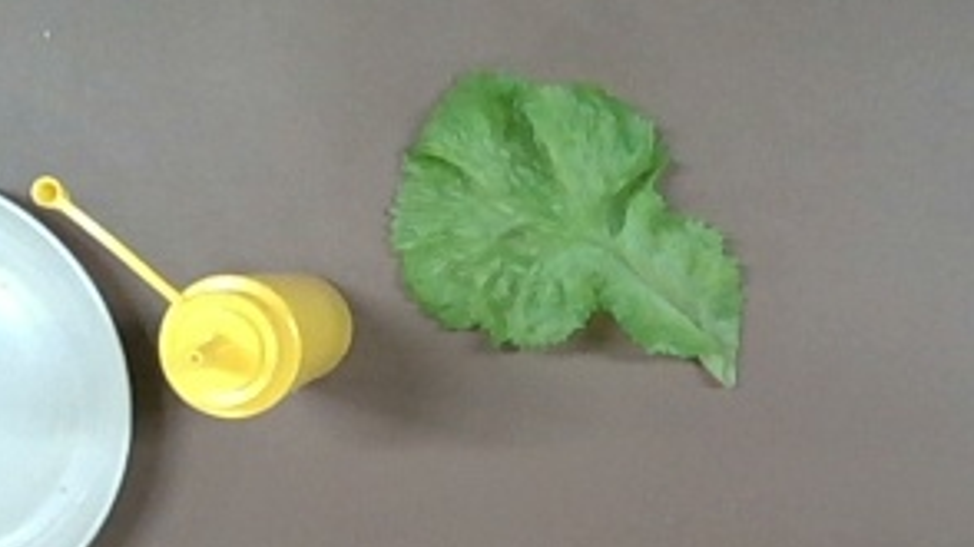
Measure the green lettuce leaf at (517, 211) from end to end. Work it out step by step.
Physical size ≈ 14.3 cm
Endpoints: (399, 192), (726, 246)
Size in the image = √((726 − 399)² + (246 − 192)²) = 331 px
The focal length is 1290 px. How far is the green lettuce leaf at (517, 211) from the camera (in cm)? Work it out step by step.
Depth = focal length × physical size / size in the image = 1290 × 14.3 / 331 = 55.7 cm
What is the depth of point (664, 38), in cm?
54.7
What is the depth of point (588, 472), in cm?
57.3
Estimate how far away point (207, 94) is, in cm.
55.3
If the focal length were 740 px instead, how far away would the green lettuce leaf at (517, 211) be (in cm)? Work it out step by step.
Depth = focal length × physical size / size in the image = 740 × 14.3 / 331 = 32.0 cm
